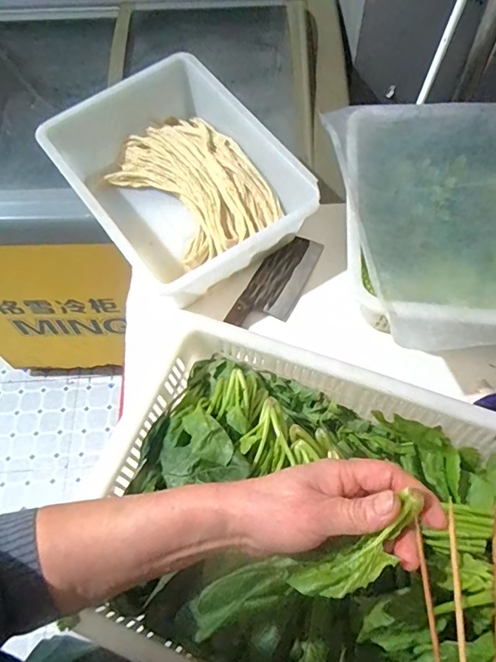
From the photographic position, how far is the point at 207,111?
89.1 centimetres

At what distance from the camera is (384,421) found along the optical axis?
0.621 meters

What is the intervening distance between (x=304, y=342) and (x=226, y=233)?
228 millimetres

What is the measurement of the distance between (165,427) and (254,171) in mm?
492

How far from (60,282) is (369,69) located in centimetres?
83.8

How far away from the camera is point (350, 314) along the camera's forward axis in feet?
2.542

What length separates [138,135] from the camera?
35.36 inches

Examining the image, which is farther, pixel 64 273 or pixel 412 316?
pixel 64 273

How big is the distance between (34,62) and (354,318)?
3.276ft

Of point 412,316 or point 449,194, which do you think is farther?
point 449,194

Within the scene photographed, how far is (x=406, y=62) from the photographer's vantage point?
1034 mm

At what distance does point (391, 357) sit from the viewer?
741 mm

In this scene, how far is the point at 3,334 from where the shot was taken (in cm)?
124.8

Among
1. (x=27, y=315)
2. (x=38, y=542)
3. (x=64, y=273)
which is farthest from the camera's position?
(x=27, y=315)

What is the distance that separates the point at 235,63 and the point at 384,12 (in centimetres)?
35.3

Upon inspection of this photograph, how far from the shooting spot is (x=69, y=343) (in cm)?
133.2

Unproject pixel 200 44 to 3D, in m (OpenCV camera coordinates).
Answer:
(-0.112, -0.675, 1.111)

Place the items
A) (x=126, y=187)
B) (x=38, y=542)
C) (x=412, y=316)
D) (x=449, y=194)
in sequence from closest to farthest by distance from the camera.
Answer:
(x=38, y=542)
(x=412, y=316)
(x=449, y=194)
(x=126, y=187)

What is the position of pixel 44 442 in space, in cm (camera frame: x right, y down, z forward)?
(-61.9, 33.8, 143.5)

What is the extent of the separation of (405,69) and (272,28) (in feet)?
1.109

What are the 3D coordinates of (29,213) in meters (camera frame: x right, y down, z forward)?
(-0.425, -0.228, 0.918)

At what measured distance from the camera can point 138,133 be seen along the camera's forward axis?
898mm

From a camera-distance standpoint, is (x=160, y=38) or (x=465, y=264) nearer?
(x=465, y=264)
